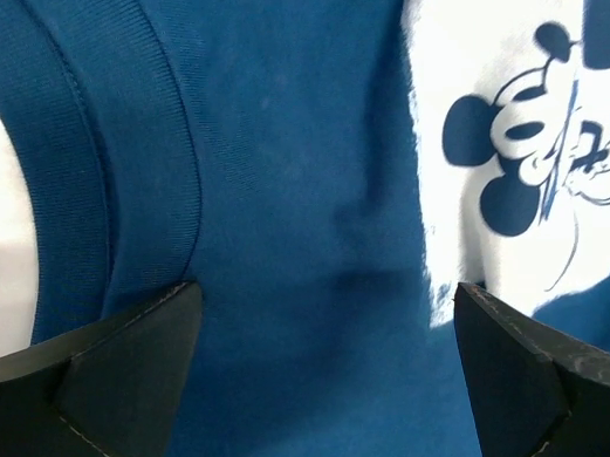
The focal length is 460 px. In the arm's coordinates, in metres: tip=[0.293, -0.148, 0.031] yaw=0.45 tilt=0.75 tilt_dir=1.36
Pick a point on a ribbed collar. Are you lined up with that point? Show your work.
Ribbed collar: at (127, 166)
Going straight down, the gripper lands at: (309, 281)
Gap right in the image: about -0.052 m
Gap up in the image: about 0.043 m
Image right, in the arm's axes = (cos(yaw), sin(yaw)) = (cos(0.45), sin(0.45)) = (0.900, 0.435)
Image up, in the arm's axes = (-sin(yaw), cos(yaw)) = (-0.435, 0.900)
Move = gap right * image right + gap up * image up = -0.052 * (0.900, 0.435) + 0.043 * (-0.435, 0.900) = (-0.066, 0.016) m
Target = tip + move = (0.293, -0.148) + (-0.066, 0.016) = (0.227, -0.132) m
Distance to move = sqrt((-0.066)^2 + 0.016^2) = 0.068 m
Lined up (within 0.02 m)? 0.068 >= 0.02, so no
